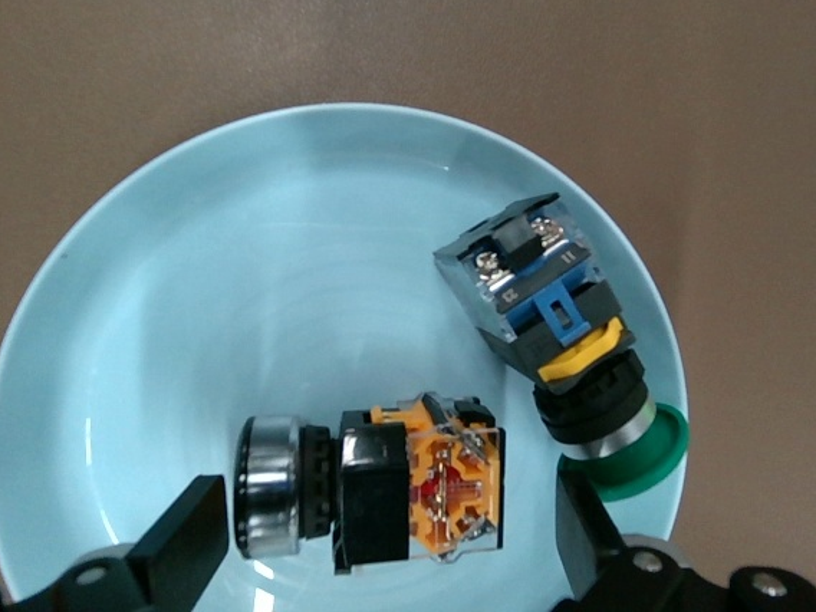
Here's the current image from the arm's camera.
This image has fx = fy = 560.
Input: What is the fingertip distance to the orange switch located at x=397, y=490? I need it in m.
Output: Roughly 0.028m.
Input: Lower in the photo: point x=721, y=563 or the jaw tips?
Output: In the photo, point x=721, y=563 appears lower than the jaw tips.
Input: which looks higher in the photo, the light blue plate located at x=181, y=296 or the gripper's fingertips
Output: The light blue plate located at x=181, y=296 is higher in the photo.
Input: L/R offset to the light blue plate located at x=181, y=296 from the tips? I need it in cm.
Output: That's 5.9cm to the left.
